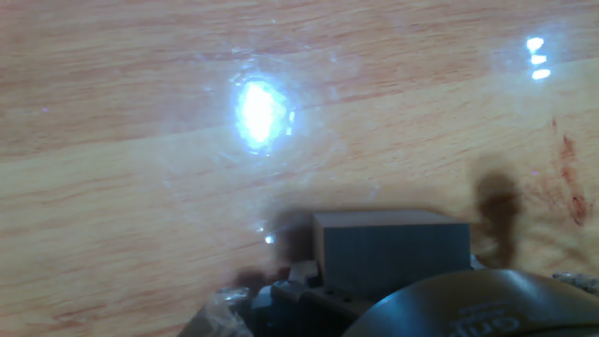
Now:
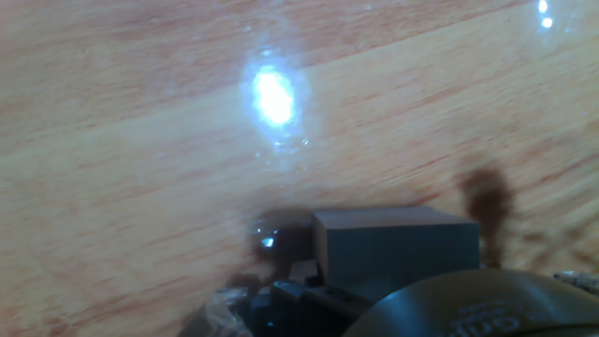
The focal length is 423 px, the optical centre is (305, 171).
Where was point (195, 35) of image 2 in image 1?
[29, 98]
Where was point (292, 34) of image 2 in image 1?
[126, 106]
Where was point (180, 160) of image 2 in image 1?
[1, 217]
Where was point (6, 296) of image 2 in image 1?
out of view
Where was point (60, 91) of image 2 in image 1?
out of view
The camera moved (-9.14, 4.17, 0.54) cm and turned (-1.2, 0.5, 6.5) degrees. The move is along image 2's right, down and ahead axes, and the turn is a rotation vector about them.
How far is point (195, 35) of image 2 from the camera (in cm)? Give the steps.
Match in image 1: (29, 98)
Lens distortion: small
Without the rotation = (29, 98) rotated by (1.2, -0.5, -6.5) degrees = (16, 121)
Disparity in x = 16 - 195 = -179 px
Pixels from centre = 16 - 305 = -289 px
Depth = (focal length * move right - pixels from centre * move ahead) / disparity = (423 * (-9.14) - (-289) * 0.54) / (-179) = (-3866.22 - (-156.06)) / (-179) = -3710.16 / (-179) = 20.7 cm
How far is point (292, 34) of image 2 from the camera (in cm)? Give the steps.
Match in image 1: (126, 106)
Lens distortion: small
Without the rotation = (126, 106) rotated by (1.2, -0.5, -6.5) degrees = (114, 118)
Disparity in x = 114 - 292 = -178 px
Pixels from centre = 114 - 305 = -191 px
Depth = (focal length * move right - pixels from centre * move ahead) / disparity = (423 * (-9.14) - (-191) * 0.54) / (-178) = (-3866.22 - (-103.14)) / (-178) = -3763.08 / (-178) = 21.1 cm
